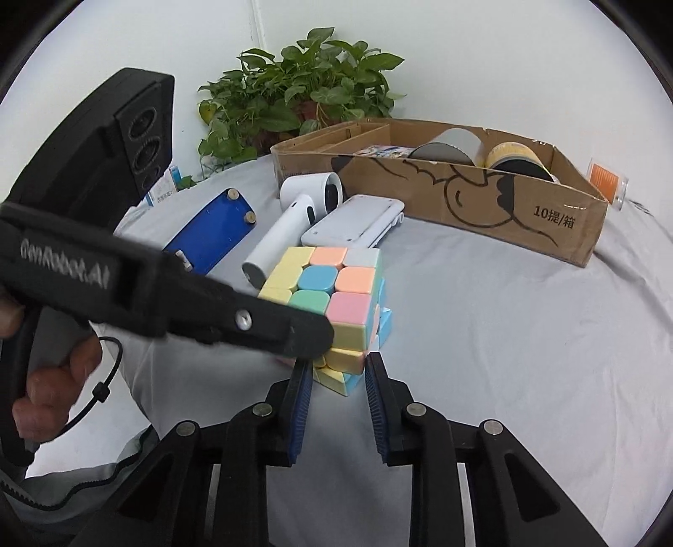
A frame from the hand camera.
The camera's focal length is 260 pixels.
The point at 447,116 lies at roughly 538 mm from the camera.
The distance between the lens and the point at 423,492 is 44 mm.
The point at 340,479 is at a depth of 108 mm.
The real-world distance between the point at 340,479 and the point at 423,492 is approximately 83 mm.
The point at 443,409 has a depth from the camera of 130 mm.
